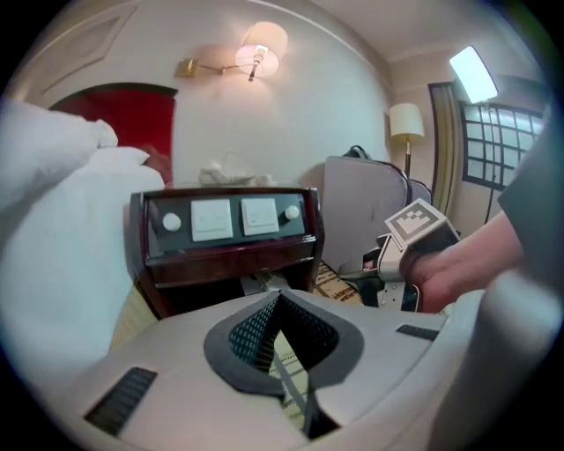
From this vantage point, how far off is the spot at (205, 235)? Approx. 27.0cm.
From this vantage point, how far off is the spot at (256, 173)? Approx. 76.1cm.
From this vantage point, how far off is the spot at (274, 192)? Approx. 35.9cm.
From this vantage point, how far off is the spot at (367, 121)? Approx. 105.1cm.
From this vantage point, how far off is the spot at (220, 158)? Approx. 65.2cm.
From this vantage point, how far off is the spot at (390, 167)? Approx. 42.3cm.
